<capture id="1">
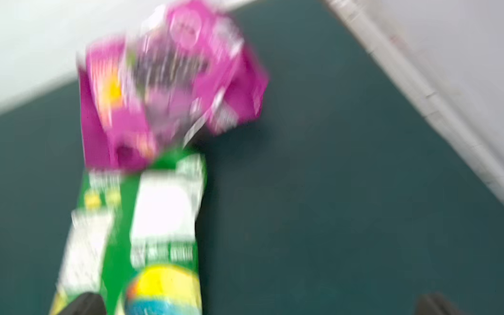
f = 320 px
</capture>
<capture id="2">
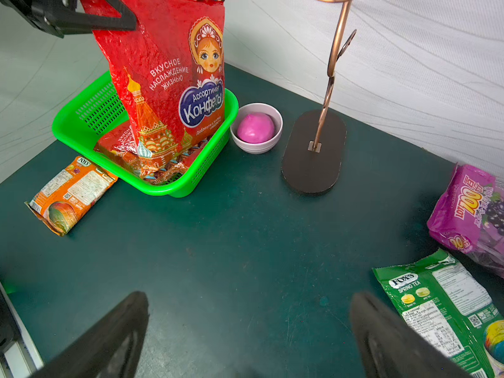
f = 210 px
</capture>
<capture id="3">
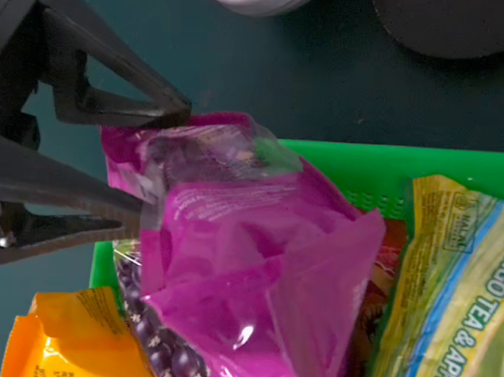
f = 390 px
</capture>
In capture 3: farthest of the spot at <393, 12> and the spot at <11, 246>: the spot at <393, 12>
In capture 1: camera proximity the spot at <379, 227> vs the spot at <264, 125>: the spot at <379, 227>
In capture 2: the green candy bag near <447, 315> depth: 0.321 meters
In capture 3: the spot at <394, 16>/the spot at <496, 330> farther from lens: the spot at <394, 16>
